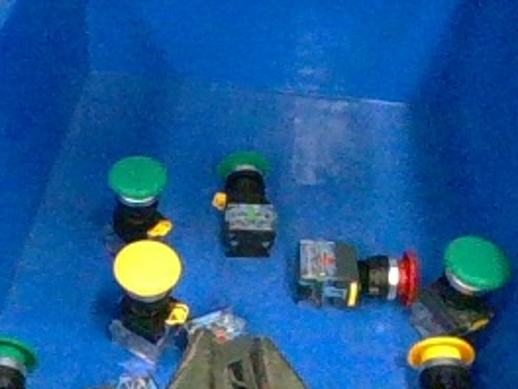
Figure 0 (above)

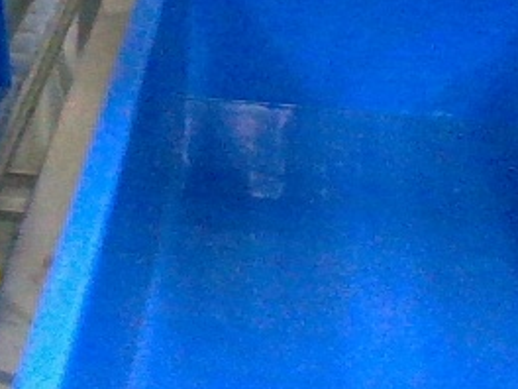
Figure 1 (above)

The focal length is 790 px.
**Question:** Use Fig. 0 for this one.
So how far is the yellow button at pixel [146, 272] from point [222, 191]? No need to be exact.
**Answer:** 7 in

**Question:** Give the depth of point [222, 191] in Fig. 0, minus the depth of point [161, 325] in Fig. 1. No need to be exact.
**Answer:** 4 in

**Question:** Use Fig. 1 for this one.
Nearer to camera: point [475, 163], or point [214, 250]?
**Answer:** point [214, 250]

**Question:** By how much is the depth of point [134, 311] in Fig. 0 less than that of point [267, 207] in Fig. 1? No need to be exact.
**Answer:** 6 in

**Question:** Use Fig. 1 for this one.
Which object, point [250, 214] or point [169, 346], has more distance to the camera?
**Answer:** point [250, 214]

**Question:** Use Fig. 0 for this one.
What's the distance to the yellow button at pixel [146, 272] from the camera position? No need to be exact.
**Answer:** 18 in

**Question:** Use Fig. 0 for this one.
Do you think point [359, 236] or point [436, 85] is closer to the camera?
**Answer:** point [359, 236]

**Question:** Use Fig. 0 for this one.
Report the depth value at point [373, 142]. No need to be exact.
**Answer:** 27 in

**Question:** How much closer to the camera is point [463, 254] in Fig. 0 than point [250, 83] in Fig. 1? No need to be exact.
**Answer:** 9 in

